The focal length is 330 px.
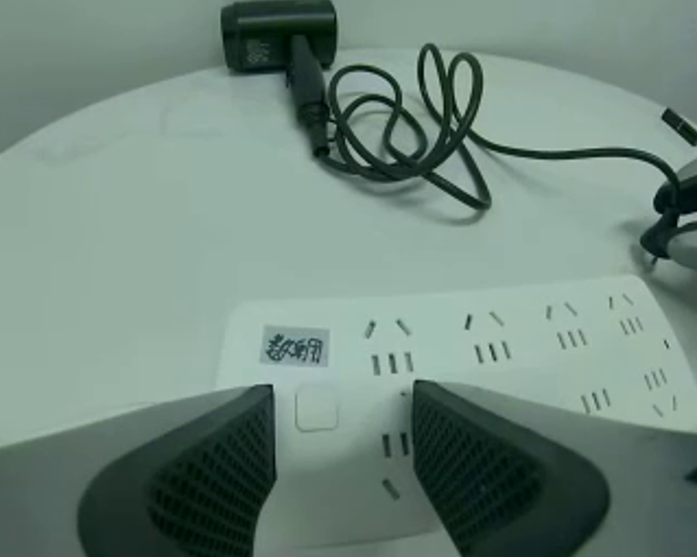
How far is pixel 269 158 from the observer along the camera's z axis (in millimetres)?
221

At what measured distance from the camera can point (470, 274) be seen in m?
0.181

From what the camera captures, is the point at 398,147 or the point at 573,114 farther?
the point at 573,114

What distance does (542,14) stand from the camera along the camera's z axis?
0.350m

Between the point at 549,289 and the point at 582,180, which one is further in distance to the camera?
the point at 582,180

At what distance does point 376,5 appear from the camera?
1.014 feet

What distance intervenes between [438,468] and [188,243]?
0.164 meters

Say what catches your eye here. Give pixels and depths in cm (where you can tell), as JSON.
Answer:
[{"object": "black cord", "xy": [403, 119]}, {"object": "black block", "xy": [278, 27], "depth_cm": 25.1}, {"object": "white power strip", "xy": [525, 346], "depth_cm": 12.1}]

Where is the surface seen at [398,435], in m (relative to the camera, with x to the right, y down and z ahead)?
(0.017, 0.054, 0.108)

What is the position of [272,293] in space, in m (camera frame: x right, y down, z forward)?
(-0.039, 0.008, 0.166)

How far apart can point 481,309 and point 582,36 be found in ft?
1.923

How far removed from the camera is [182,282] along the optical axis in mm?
164

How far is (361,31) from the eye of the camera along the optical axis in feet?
1.092

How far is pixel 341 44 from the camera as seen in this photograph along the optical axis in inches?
13.40

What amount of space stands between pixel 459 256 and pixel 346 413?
0.382 feet

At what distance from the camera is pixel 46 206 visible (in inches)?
7.24

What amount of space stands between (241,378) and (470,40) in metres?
0.490

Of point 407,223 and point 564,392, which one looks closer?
point 564,392
